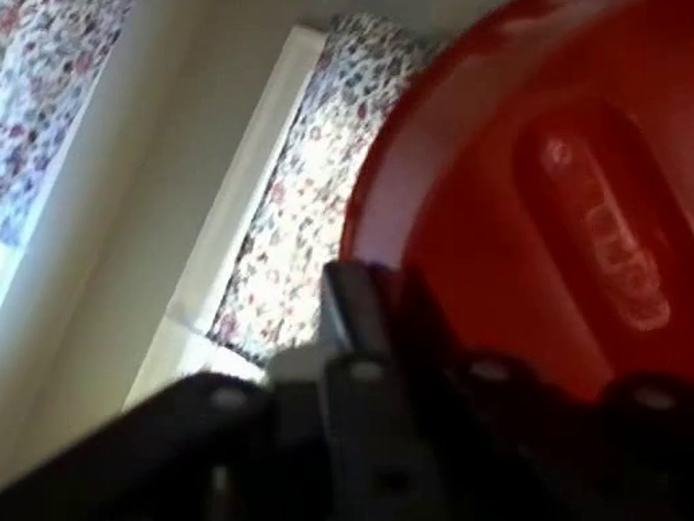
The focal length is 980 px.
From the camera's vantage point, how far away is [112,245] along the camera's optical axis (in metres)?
2.355

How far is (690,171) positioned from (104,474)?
15.3cm

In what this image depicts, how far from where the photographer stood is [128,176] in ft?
7.688

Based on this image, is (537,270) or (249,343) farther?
(249,343)

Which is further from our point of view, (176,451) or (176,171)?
(176,171)

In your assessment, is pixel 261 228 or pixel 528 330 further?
pixel 261 228

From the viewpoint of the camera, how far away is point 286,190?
205.1 centimetres

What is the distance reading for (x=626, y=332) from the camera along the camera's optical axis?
0.214 metres

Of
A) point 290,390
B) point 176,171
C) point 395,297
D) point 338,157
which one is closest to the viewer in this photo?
point 290,390

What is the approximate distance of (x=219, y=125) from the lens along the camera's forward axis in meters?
2.232

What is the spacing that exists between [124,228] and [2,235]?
13.25 inches

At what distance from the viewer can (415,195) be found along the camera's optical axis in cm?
16.5

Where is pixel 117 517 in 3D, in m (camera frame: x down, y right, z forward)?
(0.026, -0.023, 0.097)

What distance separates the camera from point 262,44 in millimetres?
2196

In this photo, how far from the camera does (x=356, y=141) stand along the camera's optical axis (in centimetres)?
197.6

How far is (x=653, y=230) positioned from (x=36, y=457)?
2.393 m

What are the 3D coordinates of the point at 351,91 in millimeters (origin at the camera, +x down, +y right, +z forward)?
(-341, 5, 1997)

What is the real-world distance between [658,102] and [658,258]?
32 millimetres

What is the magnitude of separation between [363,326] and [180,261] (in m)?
2.132

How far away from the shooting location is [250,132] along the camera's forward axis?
2152mm

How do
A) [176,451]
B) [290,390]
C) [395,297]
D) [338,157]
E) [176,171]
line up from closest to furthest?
1. [176,451]
2. [290,390]
3. [395,297]
4. [338,157]
5. [176,171]

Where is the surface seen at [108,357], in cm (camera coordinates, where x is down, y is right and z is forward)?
(23.5, -57.2, 231.3)
